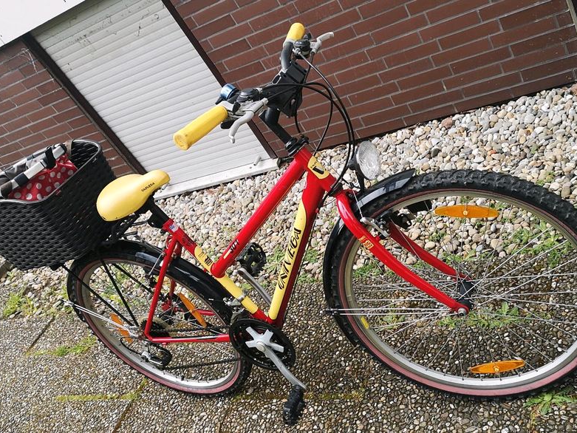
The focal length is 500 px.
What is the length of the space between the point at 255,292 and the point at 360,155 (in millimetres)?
1826

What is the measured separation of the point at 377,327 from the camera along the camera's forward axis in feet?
7.50

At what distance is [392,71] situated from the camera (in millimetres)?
3803

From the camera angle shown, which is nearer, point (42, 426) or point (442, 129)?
point (42, 426)

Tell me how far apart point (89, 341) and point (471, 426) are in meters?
2.71

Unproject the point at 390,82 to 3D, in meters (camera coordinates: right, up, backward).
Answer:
(0.79, 1.04, -3.86)

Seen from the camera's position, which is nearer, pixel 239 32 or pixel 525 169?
pixel 525 169

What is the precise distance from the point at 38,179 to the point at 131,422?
1514 mm

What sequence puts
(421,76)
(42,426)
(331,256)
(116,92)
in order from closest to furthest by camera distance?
(331,256) < (42,426) < (421,76) < (116,92)

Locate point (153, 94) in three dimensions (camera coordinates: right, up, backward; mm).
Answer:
(-1212, 1091, -4525)

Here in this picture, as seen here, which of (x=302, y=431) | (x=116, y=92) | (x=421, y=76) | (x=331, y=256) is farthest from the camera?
(x=116, y=92)

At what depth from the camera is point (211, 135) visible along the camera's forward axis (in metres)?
4.64

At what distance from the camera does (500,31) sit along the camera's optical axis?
342cm

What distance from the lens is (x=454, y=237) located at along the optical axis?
3021 millimetres

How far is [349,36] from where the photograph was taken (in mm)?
3693

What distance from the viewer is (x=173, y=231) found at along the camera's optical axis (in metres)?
2.32

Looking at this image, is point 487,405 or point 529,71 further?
point 529,71

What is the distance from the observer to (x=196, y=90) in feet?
14.4

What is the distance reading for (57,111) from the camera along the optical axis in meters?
4.72

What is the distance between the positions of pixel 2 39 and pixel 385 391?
405 cm

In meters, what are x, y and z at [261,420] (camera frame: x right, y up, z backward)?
(-0.14, -1.05, -2.58)

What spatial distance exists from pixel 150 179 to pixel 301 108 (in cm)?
226

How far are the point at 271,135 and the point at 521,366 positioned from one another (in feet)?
9.59
